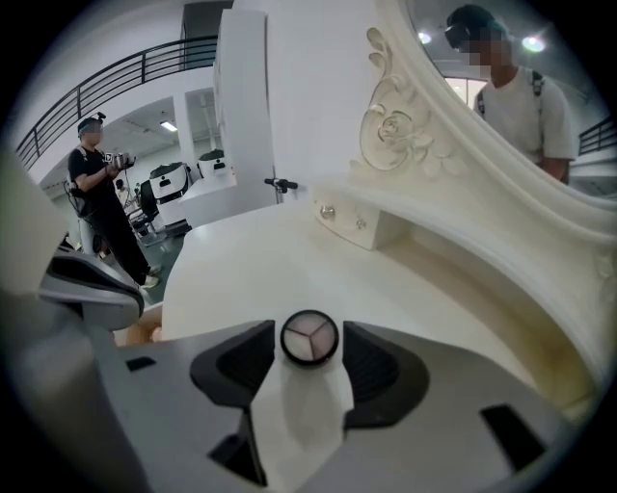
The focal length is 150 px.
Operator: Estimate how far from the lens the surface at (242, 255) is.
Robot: The depth is 23.0 cm.
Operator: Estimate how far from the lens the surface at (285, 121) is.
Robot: The depth is 53.8 cm.
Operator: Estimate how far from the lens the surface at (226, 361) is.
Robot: The depth is 5.0 cm.
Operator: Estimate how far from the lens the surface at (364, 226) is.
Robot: The depth is 20.6 cm.
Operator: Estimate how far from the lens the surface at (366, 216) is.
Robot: The depth is 19.5 cm.
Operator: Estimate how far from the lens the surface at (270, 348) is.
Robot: The depth is 8.7 cm.
